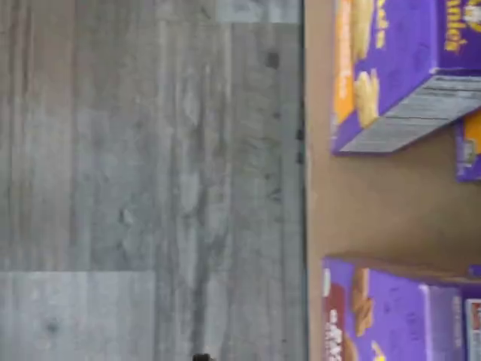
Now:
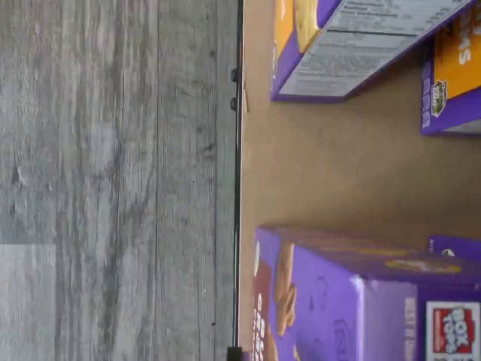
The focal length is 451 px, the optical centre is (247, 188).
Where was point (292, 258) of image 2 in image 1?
[367, 278]
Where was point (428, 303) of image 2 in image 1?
[468, 299]
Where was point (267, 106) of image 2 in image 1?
[327, 159]
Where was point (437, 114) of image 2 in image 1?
[469, 165]
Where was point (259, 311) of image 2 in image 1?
[334, 323]
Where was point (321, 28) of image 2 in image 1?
[381, 116]
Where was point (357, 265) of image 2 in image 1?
[421, 278]
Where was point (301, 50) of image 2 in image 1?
[361, 125]
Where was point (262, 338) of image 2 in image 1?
[339, 343]
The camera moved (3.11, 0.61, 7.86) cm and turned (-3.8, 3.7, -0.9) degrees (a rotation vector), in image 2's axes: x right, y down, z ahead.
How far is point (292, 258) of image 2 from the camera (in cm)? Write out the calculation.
In image 1: (367, 278)
Lens distortion: small
Corrected for the turn = (367, 278) rotated by (3.8, -3.7, 0.9) degrees = (334, 248)
Parallax in x = 334 − 292 = 42 px
Pixels from centre = 334 − 247 = 87 px
Depth = (focal length × move right − pixels from centre × move ahead) ÷ parallax = (451 × 3.11 − 87 × 7.86) ÷ 42 = (1402.61 − 683.82) ÷ 42 = 718.79 ÷ 42 = 17.1 cm
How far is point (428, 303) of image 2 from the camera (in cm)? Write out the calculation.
In image 1: (468, 299)
Lens distortion: small
Corrected for the turn = (468, 299) rotated by (3.8, -3.7, 0.9) degrees = (429, 268)
Parallax in y = 268 − 303 = -35 px
Pixels from centre = 268 − 188 = 80 px
Depth = (focal length × move down − pixels from centre × move ahead) ÷ parallax = (451 × 0.61 − 80 × 7.86) ÷ (-35) = (275.11 − 628.8) ÷ (-35) = -353.69 ÷ (-35) = 10.1 cm
